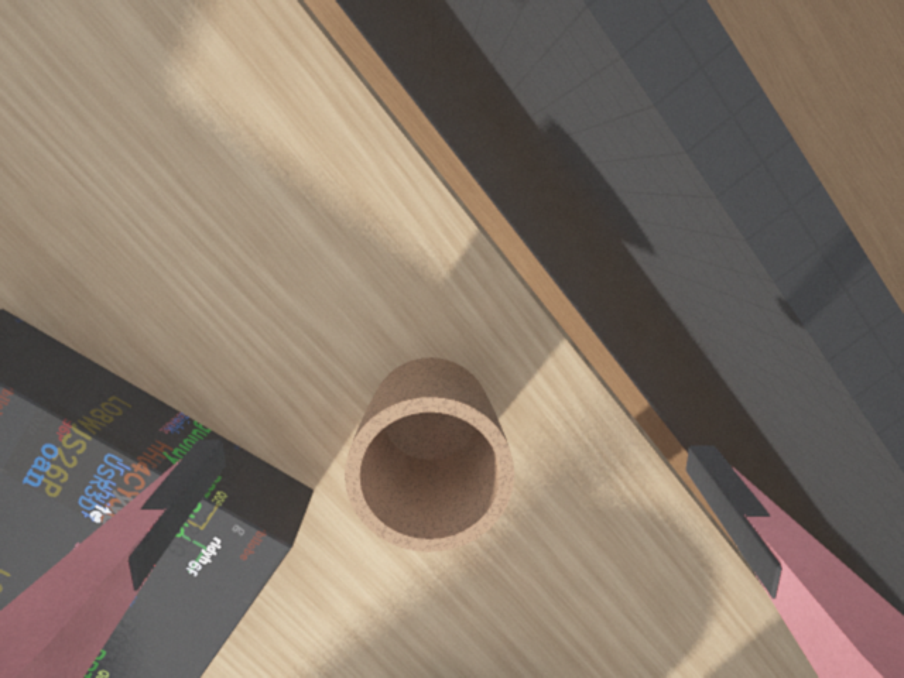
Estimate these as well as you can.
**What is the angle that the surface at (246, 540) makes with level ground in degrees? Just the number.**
0

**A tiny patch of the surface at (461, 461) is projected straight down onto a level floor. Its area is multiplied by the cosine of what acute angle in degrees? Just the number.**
85

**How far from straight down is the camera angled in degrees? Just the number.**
15

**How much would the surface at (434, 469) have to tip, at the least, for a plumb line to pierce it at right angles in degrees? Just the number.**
85

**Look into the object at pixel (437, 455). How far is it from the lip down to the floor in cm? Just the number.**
5.5

